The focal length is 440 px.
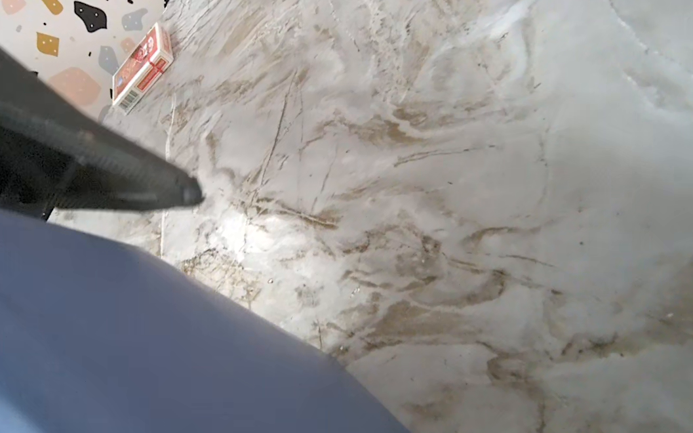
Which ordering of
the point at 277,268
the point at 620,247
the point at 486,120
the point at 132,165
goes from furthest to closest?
the point at 277,268
the point at 486,120
the point at 620,247
the point at 132,165

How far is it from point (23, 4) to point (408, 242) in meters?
0.571

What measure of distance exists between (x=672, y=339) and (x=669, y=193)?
0.050 m

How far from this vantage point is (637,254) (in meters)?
0.173

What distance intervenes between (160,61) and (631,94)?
0.440 metres

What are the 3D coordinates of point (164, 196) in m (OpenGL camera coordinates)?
(-0.055, 0.006, -0.127)

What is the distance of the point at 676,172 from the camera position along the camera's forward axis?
17.6cm

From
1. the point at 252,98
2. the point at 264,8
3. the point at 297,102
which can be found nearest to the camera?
the point at 297,102

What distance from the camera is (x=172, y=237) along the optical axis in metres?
0.351

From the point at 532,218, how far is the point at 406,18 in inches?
6.14

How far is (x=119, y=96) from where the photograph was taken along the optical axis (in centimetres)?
48.4

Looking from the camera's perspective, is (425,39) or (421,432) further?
(425,39)

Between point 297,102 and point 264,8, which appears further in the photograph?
point 264,8

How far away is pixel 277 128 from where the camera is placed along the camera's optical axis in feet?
1.064

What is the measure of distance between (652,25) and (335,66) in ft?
0.586

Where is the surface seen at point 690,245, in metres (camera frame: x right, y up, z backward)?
(0.118, -0.009, -0.166)

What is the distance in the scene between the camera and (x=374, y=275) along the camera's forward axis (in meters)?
0.231

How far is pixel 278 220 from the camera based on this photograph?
0.287 metres

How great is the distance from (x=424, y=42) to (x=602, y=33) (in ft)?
0.306

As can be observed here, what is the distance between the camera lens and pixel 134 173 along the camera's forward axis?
120mm

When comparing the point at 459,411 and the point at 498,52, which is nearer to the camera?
the point at 459,411

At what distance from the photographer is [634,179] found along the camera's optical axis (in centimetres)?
18.3

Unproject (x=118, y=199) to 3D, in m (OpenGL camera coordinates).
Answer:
(-0.076, 0.005, -0.140)
